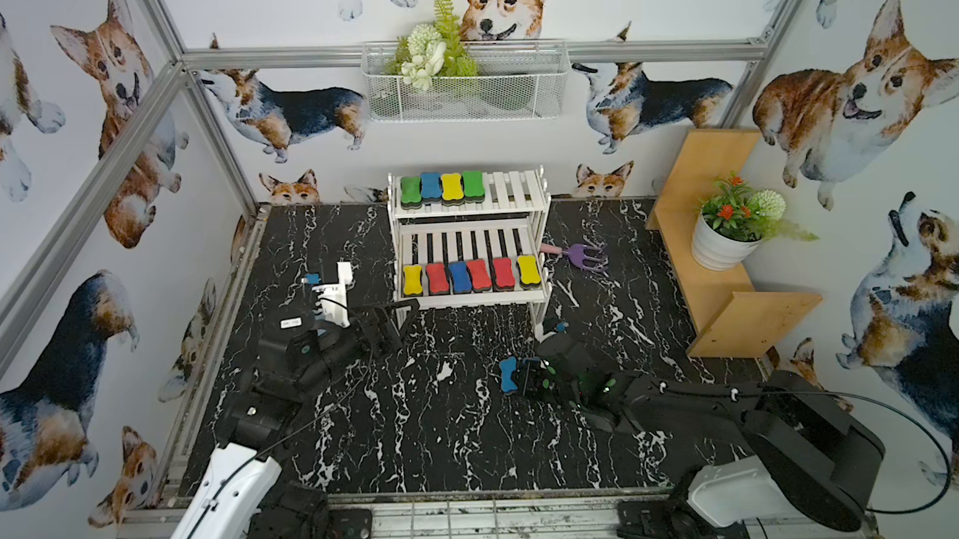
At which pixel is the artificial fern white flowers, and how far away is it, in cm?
(428, 52), 80.6 cm
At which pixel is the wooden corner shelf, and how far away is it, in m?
(729, 318), 0.831 m
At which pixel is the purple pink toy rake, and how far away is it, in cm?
(580, 253), 113.1 cm
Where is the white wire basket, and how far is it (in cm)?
(509, 72), 95.5 cm
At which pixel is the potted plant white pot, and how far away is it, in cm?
(734, 219), 90.1 cm
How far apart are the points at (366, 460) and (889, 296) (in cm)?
89.8
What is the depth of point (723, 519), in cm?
61.4
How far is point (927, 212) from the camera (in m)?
0.66
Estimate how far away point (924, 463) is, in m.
0.67
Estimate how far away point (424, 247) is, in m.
0.98
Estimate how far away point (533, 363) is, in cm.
80.1
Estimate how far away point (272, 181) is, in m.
1.22
